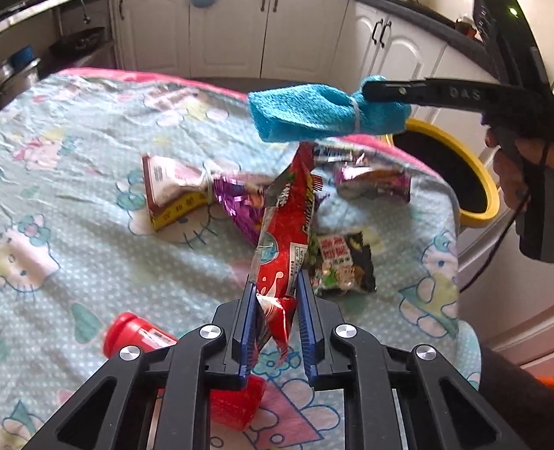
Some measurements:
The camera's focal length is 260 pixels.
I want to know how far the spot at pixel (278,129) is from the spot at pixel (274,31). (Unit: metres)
roughly 1.357 m
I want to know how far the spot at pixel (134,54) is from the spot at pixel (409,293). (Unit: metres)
roughly 1.630 m
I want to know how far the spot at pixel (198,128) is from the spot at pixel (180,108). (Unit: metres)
roughly 0.050 m
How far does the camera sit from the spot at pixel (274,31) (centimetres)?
roughly 112.8 cm
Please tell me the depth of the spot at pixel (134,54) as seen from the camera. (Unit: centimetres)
roughly 108.2 cm
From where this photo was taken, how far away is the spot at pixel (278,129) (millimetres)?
roughly 176 mm
